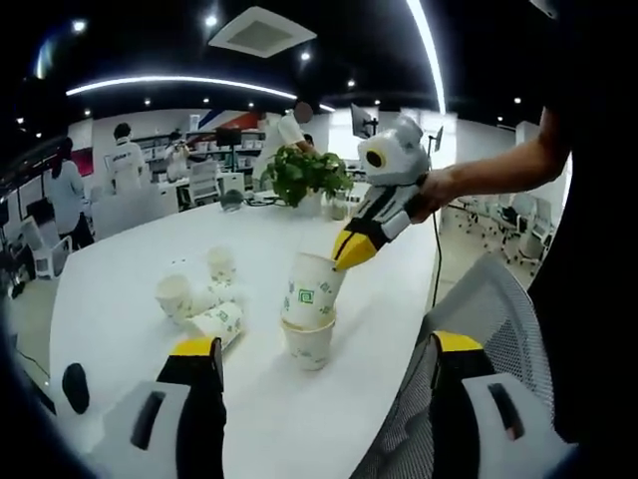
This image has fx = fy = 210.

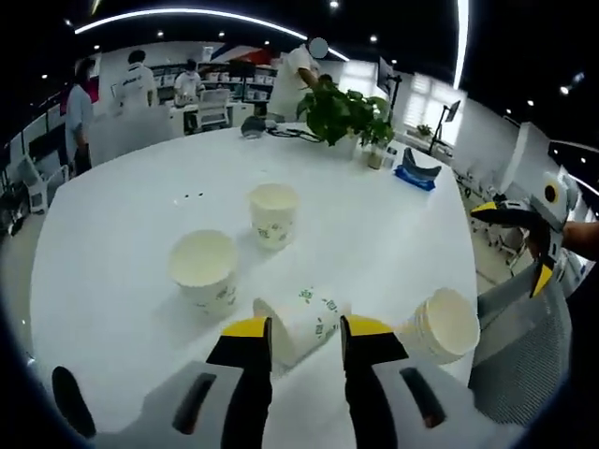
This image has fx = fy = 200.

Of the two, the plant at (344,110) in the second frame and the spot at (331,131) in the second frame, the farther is the spot at (331,131) in the second frame.
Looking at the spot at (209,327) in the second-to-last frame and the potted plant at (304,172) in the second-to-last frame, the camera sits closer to the spot at (209,327) in the second-to-last frame.
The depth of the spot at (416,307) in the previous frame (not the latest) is 15 inches.
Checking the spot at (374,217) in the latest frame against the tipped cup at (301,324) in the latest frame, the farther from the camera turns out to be the spot at (374,217) in the latest frame.
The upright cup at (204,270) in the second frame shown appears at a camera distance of 6 inches.
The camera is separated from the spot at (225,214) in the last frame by 14 inches.
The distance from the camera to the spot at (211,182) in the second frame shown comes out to 17 inches.
